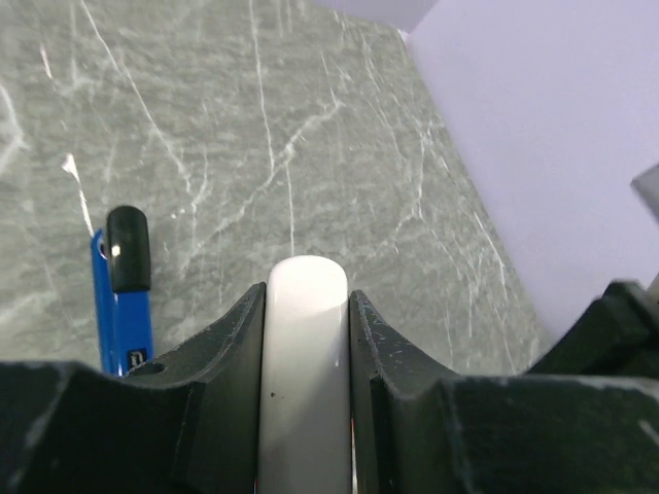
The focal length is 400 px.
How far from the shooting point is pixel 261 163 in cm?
45.3

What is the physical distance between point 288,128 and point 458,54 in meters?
0.42

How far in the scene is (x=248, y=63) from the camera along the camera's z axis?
50.4 cm

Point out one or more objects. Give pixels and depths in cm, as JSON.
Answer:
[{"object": "plain white-grey bar", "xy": [306, 350], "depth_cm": 12.3}]

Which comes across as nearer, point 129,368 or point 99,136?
point 129,368

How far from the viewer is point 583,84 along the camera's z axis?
1.929 feet

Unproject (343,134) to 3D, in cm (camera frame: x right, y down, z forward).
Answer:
(2.1, -15.9, 55.4)

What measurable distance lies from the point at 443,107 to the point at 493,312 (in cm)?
39.4

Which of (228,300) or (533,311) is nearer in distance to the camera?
(228,300)

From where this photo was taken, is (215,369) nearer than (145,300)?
Yes

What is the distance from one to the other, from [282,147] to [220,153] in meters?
0.08

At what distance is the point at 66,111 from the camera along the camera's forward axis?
1.151 ft

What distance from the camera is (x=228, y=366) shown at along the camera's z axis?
87 mm

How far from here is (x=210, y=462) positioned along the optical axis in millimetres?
76

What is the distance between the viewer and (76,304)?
11.79 inches

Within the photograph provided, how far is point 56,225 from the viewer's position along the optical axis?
1.023 ft

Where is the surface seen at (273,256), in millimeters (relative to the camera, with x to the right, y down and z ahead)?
(-56, 7, 415)

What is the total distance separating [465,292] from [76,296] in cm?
47.3
